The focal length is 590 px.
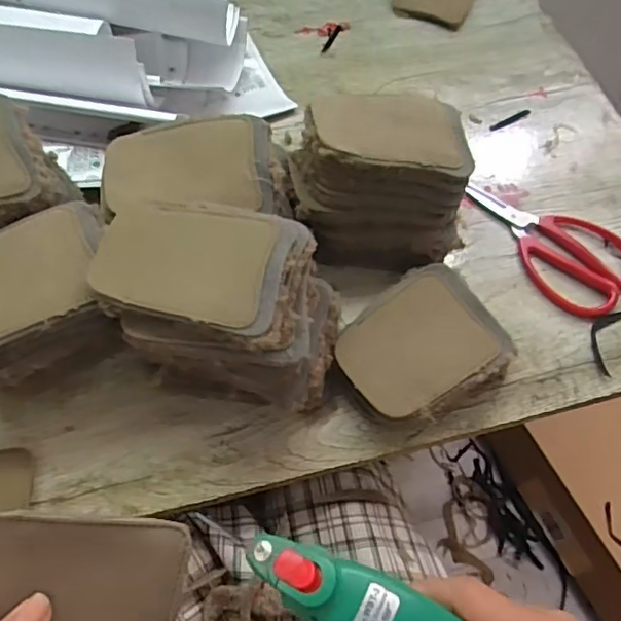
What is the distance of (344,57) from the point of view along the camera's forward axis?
2.189ft

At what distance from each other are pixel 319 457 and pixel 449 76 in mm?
470

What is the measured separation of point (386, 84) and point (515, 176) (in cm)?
17.8

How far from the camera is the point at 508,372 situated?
0.481 metres

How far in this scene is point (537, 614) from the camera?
0.267 metres

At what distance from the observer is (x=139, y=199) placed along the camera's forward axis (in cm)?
42.8

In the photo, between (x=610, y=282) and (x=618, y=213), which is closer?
(x=610, y=282)

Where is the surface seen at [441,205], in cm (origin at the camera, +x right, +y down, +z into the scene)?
(10.6, -8.5, 47.2)

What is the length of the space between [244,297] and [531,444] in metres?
0.695

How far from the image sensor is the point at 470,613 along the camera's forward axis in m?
0.277

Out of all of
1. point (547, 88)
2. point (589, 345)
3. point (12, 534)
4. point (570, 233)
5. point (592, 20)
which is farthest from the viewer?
point (592, 20)

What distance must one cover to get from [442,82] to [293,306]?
1.329ft

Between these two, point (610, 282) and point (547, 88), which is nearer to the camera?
point (610, 282)

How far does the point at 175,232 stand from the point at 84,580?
0.221m

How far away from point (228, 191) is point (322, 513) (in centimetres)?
25.4

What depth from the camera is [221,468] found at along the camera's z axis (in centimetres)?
42.8

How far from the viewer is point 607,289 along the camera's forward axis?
0.518 m

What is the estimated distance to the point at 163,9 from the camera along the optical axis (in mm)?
549

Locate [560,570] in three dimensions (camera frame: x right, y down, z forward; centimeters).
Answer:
(38.6, 40.1, 90.5)

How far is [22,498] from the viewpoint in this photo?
1.323 ft

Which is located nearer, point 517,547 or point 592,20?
point 517,547

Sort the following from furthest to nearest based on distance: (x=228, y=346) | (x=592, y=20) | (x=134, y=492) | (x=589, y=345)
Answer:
1. (x=592, y=20)
2. (x=589, y=345)
3. (x=134, y=492)
4. (x=228, y=346)

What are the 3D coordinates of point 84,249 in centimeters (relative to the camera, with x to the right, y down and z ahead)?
(-15.4, -4.2, 39.9)
